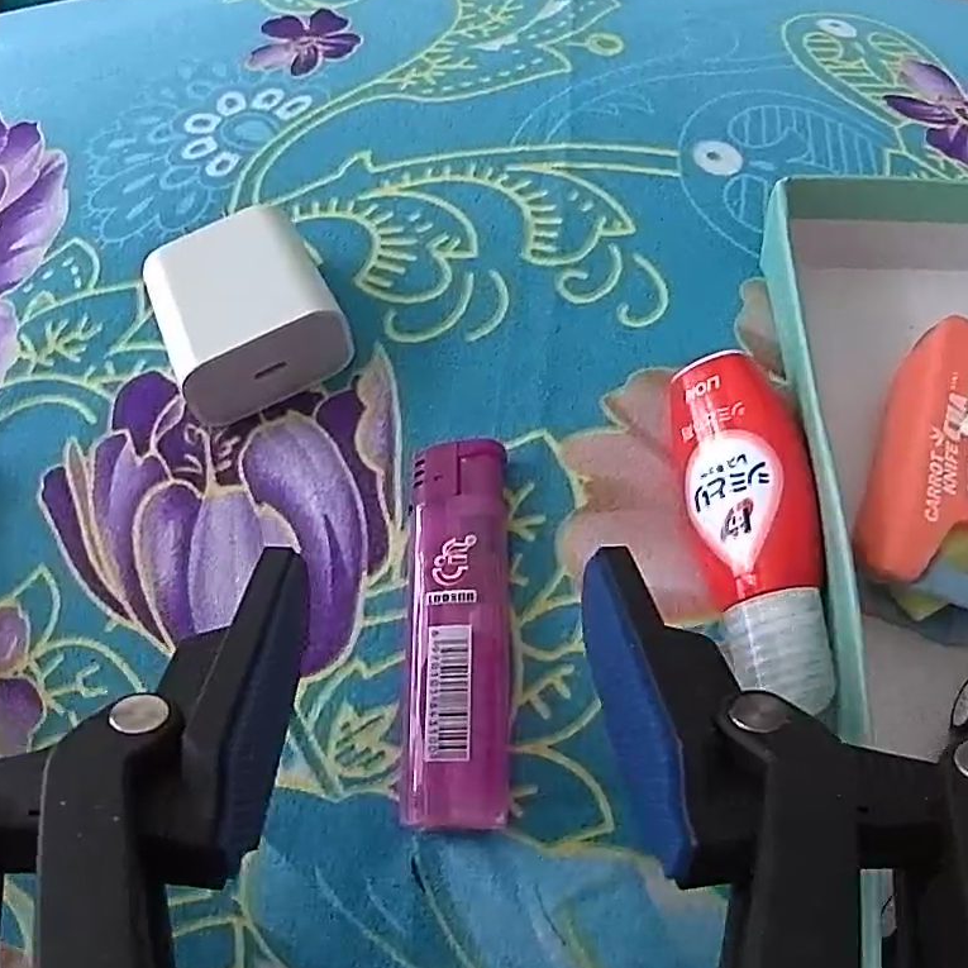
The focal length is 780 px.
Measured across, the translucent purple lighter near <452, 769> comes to 1.9 centimetres.
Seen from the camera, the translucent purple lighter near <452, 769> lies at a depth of 12.4 centimetres.
